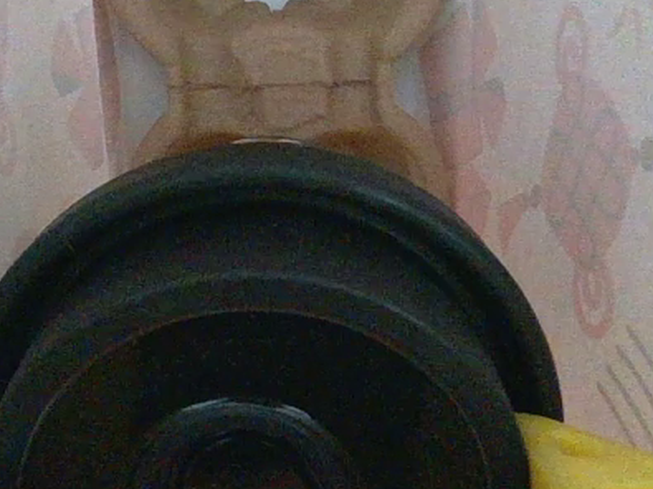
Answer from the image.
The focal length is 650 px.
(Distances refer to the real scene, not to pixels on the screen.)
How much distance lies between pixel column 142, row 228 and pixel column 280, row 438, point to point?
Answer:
3.1 centimeters.
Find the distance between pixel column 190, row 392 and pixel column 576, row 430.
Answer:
4.9 centimeters.
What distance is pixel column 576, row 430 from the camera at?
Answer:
8.6 centimeters.
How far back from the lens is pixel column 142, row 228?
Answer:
8.1 centimeters.
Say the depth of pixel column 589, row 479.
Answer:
7.5 centimeters.
